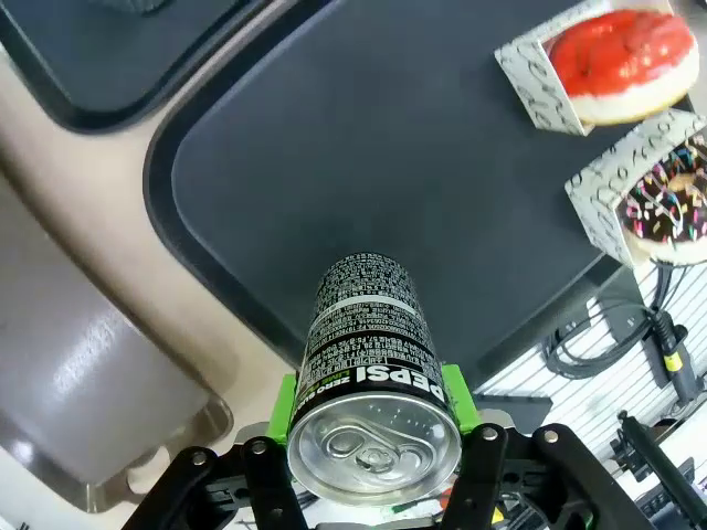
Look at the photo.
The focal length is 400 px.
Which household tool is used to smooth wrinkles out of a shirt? An iron
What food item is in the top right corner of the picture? A donut with red topping
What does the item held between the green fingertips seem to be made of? It seems to be made of metal, probably aluminium.
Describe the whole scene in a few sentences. A gripper with green fingertips holds a black Pepsi can over a dark tray. Two donuts in patterned paper holders, one with red topping and one with dark icing and sprinkles, sit at the upper right. Another dark tray and a shiny metal surface are on the left, and black cables lie on the right.
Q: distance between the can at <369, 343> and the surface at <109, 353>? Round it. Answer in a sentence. I'd say 24 cm.
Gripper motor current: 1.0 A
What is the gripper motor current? 1.0 A
